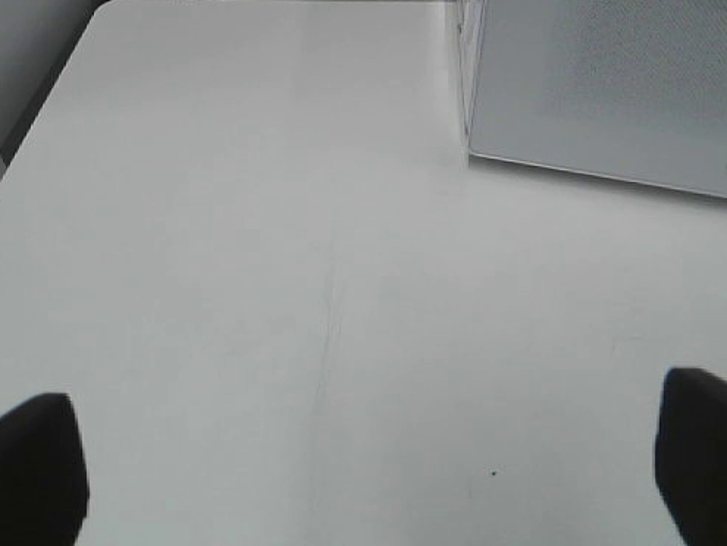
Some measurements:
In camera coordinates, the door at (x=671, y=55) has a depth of 0.459 metres.
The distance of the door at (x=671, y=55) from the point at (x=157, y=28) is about 0.460 metres.
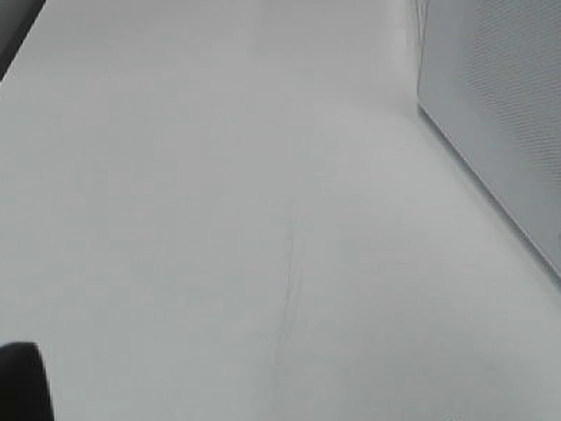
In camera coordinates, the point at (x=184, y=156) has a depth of 0.536 metres.
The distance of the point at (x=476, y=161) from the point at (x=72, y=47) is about 0.368 metres.
